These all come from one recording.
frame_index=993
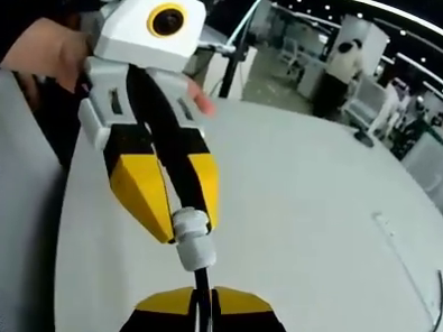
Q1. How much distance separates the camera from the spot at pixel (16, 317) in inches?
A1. 5.0 in

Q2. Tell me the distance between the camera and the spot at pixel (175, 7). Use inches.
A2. 5.5 in

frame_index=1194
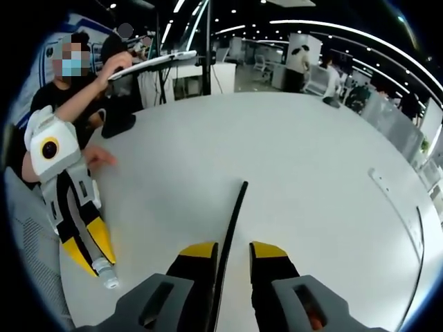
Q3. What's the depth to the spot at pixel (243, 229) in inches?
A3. 5.4 in

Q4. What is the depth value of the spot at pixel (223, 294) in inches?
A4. 3.6 in

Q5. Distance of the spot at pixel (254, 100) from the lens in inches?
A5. 15.9 in

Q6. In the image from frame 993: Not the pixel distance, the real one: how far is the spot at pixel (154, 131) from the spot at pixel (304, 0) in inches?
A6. 227.8 in

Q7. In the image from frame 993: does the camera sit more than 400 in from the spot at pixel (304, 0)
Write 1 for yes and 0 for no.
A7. 0

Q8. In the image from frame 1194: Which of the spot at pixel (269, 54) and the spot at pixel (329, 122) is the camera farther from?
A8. the spot at pixel (269, 54)

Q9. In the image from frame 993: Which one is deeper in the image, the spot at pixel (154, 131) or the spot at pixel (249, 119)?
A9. the spot at pixel (249, 119)

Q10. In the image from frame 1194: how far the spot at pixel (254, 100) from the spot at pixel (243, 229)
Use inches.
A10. 15.3 in

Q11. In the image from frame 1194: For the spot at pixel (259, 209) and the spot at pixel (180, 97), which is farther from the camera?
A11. the spot at pixel (180, 97)

